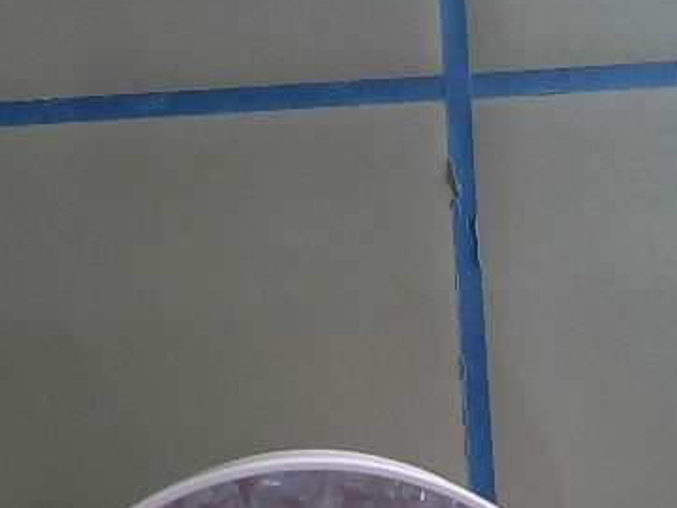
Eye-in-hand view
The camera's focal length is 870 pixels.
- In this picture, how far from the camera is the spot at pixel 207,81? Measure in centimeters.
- 34.0 centimetres
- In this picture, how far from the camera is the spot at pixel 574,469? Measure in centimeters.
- 35.2 centimetres
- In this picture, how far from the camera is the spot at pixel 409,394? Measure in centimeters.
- 34.9 centimetres
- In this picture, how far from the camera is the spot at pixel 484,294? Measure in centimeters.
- 34.8 centimetres
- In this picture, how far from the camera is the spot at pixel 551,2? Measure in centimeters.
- 34.3 centimetres
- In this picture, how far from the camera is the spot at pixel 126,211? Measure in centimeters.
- 34.2 centimetres
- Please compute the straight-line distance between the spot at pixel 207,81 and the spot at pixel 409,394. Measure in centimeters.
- 14.7 centimetres
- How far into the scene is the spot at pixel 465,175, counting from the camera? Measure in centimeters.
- 34.6 centimetres
